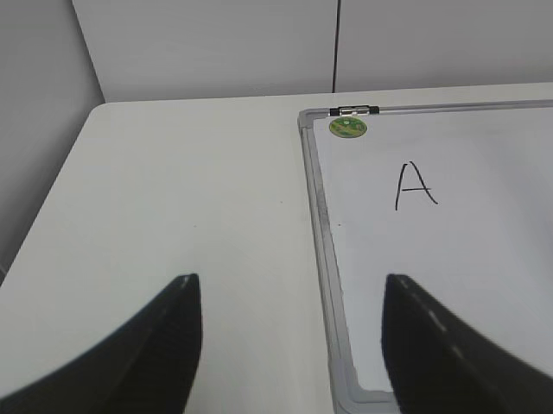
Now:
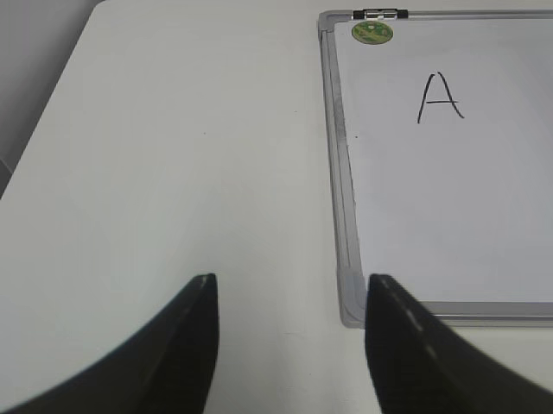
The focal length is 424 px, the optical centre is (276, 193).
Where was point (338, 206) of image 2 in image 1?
[326, 295]
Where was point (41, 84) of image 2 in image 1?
[39, 185]
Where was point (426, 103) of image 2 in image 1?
[401, 190]
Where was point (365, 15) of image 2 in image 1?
[341, 112]
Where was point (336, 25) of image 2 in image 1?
[315, 121]
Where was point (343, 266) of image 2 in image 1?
[334, 358]
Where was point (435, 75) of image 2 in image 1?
[407, 164]
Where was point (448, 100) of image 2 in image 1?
[422, 187]
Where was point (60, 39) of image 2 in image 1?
[59, 142]
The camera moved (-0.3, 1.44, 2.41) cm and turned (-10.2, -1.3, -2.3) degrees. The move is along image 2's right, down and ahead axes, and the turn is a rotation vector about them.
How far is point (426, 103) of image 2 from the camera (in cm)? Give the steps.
Same point in image 1: (401, 190)
Lens distortion: small
Without the rotation = (401, 190) rotated by (10.2, 1.3, 2.3) degrees = (415, 119)
Disparity in y = 119 - 103 = 16 px
Pixels from centre = 119 - 193 = -74 px
Depth = (focal length * move down - pixels from centre * move ahead) / disparity = (424 * 1.44 - (-74) * 2.41) / 16 = (610.56 - (-178.34)) / 16 = 788.9 / 16 = 49.3 cm
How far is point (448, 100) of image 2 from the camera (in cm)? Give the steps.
Same point in image 1: (422, 187)
Lens distortion: small
Without the rotation = (422, 187) rotated by (10.2, 1.3, 2.3) degrees = (437, 116)
Disparity in y = 116 - 100 = 16 px
Pixels from centre = 116 - 193 = -77 px
Depth = (focal length * move down - pixels from centre * move ahead) / disparity = (424 * 1.44 - (-77) * 2.41) / 16 = (610.56 - (-185.57)) / 16 = 796.13 / 16 = 49.8 cm
